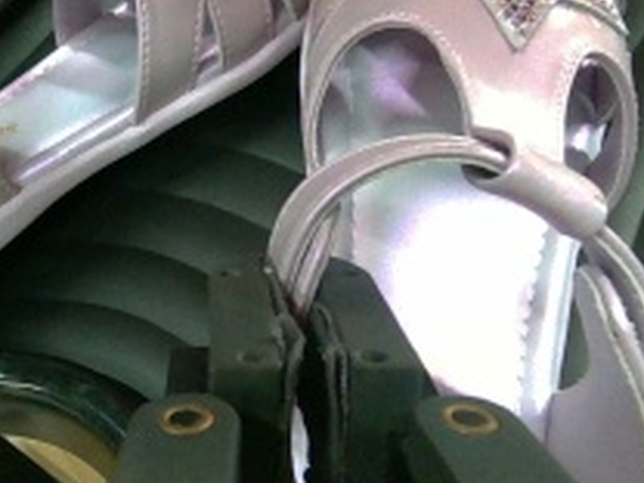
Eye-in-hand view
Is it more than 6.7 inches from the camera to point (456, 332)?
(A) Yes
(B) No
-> B
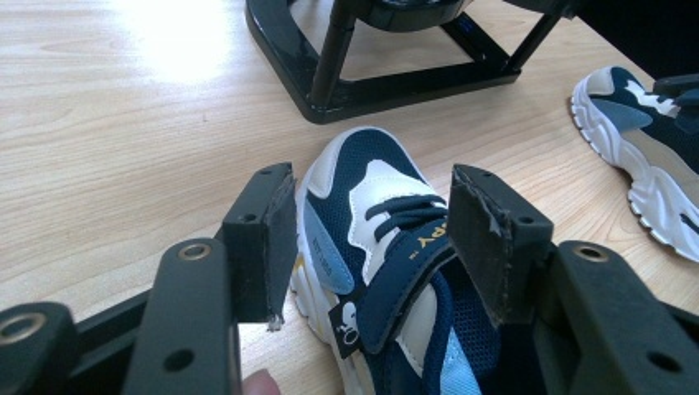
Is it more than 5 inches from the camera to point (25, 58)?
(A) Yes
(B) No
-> A
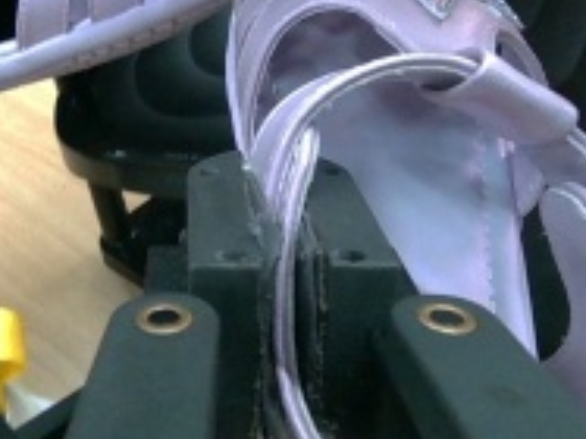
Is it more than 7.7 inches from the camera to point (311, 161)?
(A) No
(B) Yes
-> A
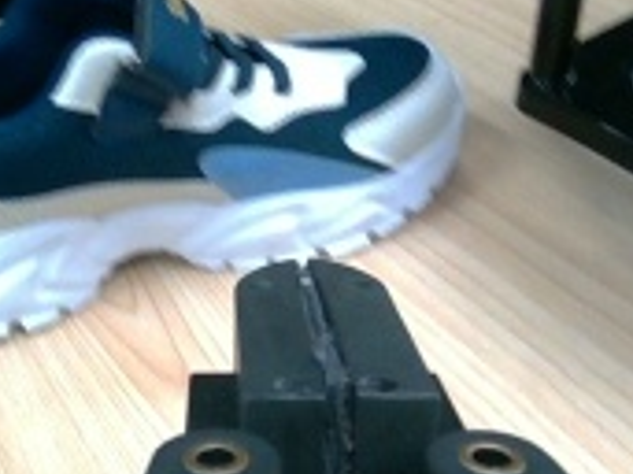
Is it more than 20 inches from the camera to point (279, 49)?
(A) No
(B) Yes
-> A
